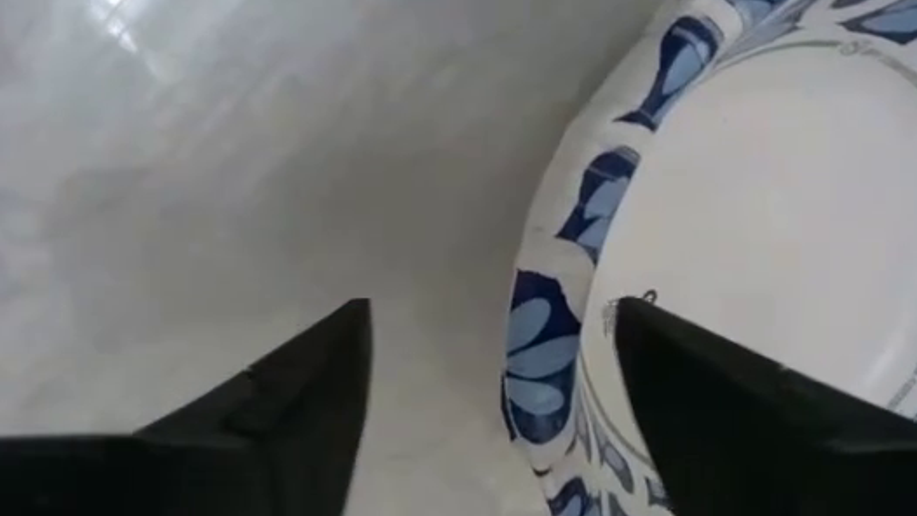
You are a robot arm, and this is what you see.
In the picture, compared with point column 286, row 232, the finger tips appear lower.
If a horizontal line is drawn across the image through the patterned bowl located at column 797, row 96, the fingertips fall below it.
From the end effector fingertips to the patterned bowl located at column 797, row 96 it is 10.5cm.
